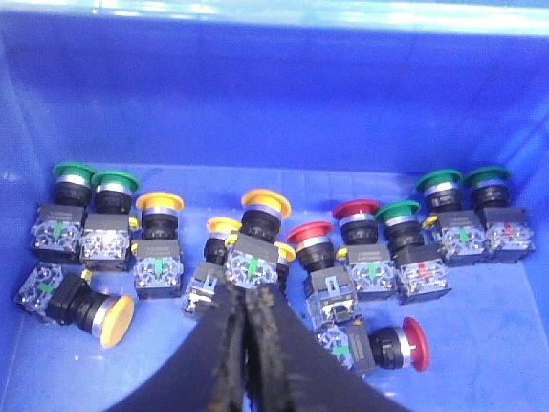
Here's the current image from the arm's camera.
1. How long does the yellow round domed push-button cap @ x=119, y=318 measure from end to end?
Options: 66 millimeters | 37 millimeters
37 millimeters
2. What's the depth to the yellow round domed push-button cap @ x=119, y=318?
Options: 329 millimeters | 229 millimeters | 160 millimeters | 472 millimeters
329 millimeters
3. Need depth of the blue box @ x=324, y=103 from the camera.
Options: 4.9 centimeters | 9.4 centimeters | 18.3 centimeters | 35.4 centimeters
35.4 centimeters
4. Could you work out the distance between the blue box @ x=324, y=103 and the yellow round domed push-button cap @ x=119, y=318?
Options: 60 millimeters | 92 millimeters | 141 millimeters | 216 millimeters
216 millimeters
